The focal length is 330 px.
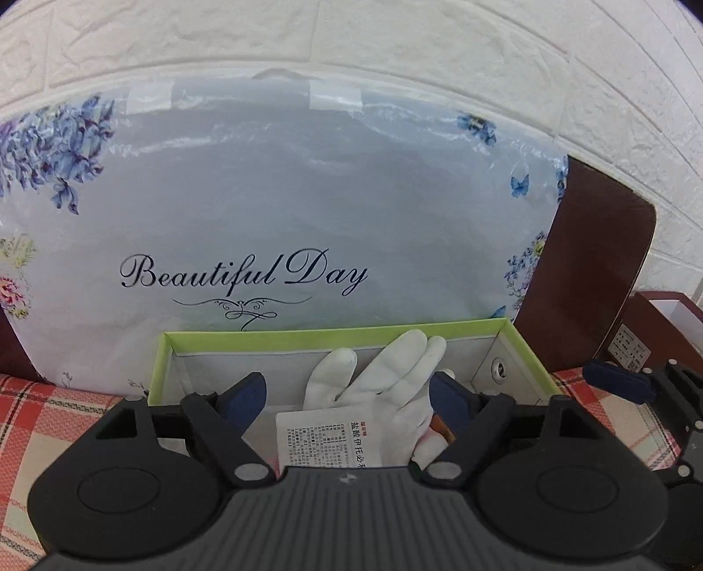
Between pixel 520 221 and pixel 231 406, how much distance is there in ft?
0.75

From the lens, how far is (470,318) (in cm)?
26.4

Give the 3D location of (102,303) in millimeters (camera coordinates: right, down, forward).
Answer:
(-182, 5, 193)

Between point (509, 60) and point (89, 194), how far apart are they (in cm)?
29.8

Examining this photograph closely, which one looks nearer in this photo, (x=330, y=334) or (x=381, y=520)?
(x=381, y=520)

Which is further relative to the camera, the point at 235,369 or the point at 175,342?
the point at 235,369

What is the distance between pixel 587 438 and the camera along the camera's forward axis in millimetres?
64

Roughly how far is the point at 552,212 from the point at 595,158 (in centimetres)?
9.2

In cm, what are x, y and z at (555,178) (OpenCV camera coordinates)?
(16.1, -9.2, 20.2)

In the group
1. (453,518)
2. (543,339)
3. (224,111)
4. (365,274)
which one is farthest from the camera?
(543,339)

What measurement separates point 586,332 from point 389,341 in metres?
0.28

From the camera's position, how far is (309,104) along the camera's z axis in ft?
0.51

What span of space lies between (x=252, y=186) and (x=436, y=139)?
0.11 meters

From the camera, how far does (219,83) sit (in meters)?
0.14

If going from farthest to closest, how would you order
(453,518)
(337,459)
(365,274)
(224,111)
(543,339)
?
(543,339), (365,274), (337,459), (224,111), (453,518)

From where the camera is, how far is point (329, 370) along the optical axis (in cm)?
23.6

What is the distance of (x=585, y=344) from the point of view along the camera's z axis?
0.34m

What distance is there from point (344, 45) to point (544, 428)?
8.39 inches

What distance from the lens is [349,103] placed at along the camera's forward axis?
15.9 centimetres

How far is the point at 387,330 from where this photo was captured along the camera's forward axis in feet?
0.78

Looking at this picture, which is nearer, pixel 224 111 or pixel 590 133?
pixel 224 111

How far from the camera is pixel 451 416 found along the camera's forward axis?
0.11 metres

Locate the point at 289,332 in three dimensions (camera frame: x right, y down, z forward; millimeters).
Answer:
(-39, 24, 219)
